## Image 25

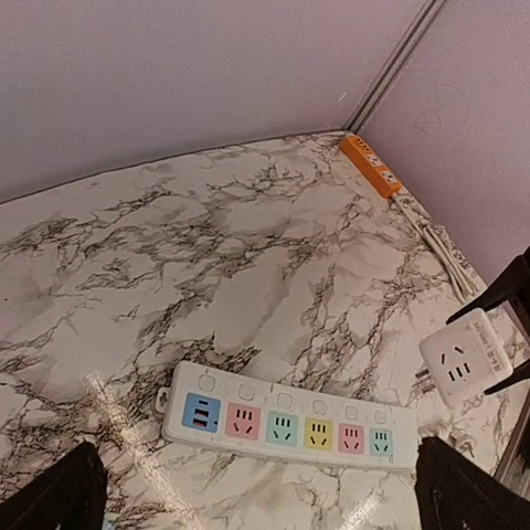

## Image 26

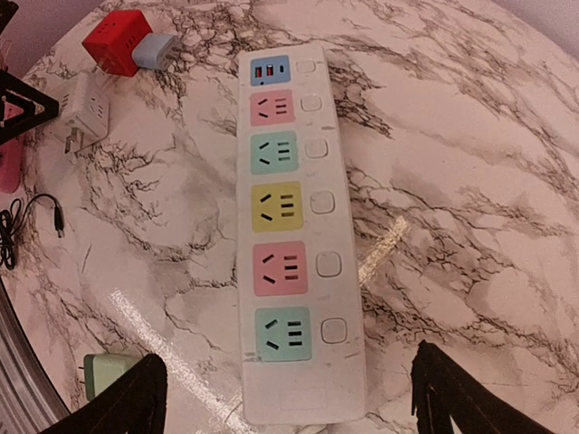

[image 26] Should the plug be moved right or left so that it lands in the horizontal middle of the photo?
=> right
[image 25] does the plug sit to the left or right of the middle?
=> right
